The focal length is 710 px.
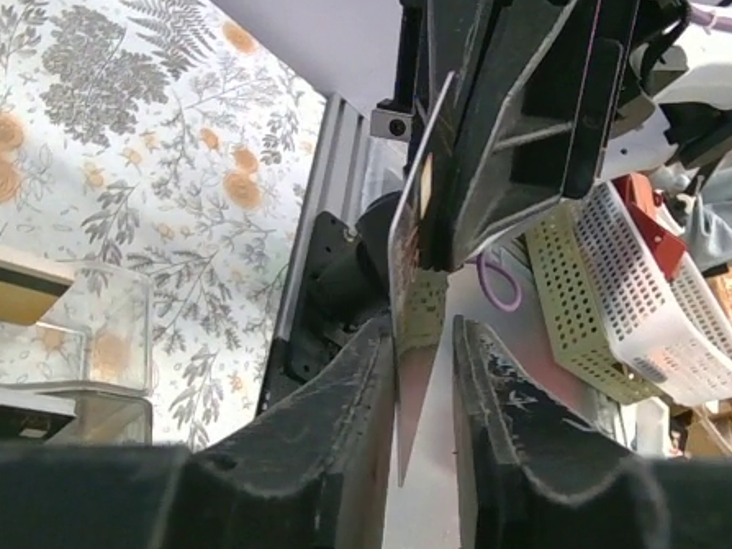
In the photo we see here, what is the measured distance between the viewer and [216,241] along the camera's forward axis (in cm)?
59.7

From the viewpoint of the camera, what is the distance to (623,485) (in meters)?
0.038

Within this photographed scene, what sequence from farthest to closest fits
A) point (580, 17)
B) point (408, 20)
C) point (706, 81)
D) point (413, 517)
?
point (413, 517)
point (706, 81)
point (408, 20)
point (580, 17)

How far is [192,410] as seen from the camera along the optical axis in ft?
1.643

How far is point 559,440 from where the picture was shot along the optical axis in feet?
0.265

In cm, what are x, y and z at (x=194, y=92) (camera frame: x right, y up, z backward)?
(-15.9, 17.1, -67.1)

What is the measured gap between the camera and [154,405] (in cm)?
48.1

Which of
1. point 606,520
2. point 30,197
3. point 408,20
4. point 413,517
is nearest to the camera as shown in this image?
point 606,520

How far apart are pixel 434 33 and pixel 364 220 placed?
39.2 cm

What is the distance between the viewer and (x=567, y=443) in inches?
3.11

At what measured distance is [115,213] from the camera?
1.765 ft

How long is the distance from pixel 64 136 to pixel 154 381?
0.196 m

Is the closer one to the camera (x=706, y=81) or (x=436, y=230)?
(x=436, y=230)

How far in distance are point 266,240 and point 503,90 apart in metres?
0.485

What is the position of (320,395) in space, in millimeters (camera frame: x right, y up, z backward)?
(-6, -17, -99)

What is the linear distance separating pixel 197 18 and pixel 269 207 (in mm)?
228

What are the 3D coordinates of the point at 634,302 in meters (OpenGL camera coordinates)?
(0.327, -0.034, -0.828)

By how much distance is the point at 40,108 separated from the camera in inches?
21.09

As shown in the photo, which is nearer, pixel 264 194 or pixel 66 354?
pixel 66 354

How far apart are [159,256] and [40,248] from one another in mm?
88

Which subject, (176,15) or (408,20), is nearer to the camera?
(408,20)

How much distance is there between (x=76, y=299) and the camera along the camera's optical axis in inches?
18.92

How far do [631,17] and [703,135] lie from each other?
1.246 feet
